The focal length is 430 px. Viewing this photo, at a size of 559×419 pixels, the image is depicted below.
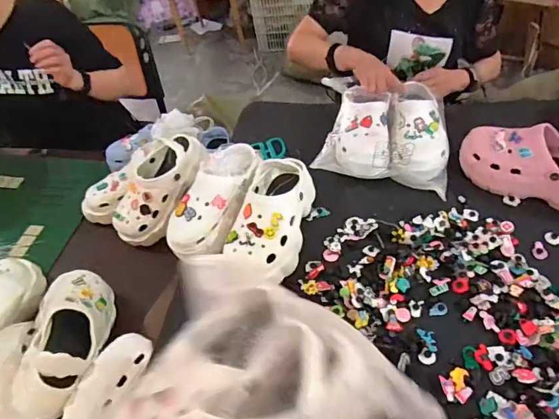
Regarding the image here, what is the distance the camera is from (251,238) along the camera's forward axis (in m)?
0.708

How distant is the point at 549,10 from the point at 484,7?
1.172 m

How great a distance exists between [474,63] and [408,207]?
529 mm

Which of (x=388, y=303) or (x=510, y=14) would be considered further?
(x=510, y=14)

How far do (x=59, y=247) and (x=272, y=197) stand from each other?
0.551 meters

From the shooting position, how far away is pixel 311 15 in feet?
3.436

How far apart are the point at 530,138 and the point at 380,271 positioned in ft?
1.163

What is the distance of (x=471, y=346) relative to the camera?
23.90 inches

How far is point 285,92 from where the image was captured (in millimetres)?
2430

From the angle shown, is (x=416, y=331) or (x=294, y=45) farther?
(x=294, y=45)

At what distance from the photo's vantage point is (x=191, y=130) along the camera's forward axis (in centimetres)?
105.4

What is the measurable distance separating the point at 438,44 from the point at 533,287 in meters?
0.654

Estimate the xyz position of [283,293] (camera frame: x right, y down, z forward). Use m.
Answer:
(0.005, 0.092, 0.465)

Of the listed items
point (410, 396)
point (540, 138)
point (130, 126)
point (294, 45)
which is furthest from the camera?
point (130, 126)

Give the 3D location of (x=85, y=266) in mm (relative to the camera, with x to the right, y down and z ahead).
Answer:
(-439, 129, 998)

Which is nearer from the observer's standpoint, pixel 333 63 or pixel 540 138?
pixel 540 138

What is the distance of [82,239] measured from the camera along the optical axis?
101.9 centimetres

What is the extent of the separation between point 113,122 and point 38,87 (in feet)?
0.649

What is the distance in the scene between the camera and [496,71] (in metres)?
1.078

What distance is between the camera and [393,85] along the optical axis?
35.58 inches

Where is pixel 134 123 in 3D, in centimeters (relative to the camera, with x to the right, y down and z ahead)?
(-45.9, -27.4, 138.9)

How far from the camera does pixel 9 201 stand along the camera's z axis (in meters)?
1.109

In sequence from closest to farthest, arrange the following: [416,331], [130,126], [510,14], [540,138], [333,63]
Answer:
[416,331], [540,138], [333,63], [130,126], [510,14]
